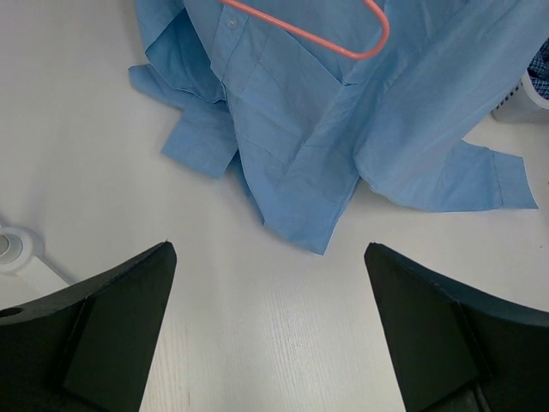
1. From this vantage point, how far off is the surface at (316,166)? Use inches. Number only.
16.0
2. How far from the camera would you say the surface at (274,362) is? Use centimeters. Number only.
42.8
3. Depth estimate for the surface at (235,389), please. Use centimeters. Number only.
41.3
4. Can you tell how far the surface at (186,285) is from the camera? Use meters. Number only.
0.438
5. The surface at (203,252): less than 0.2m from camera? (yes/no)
no
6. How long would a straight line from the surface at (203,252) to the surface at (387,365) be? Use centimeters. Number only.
29.1
